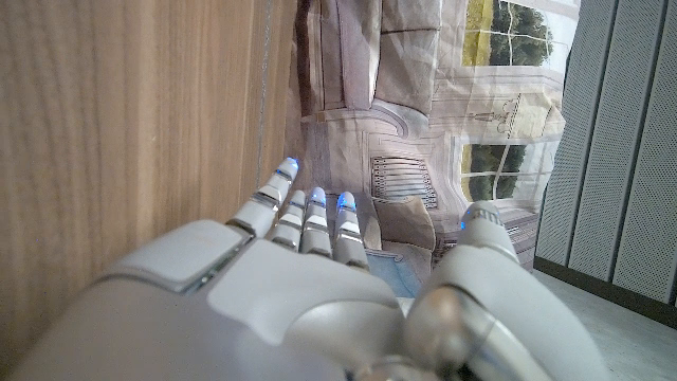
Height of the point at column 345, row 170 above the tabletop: 167 mm.
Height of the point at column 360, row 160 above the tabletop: 204 mm.
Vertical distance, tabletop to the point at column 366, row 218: 248 mm.
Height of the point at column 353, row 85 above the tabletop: 164 mm.
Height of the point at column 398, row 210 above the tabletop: 323 mm.
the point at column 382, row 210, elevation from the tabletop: 283 mm.
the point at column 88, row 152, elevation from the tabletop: 0 mm.
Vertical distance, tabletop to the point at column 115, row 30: 0 mm.
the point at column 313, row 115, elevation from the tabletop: 72 mm.
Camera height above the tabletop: 101 mm.
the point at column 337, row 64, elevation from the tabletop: 119 mm.
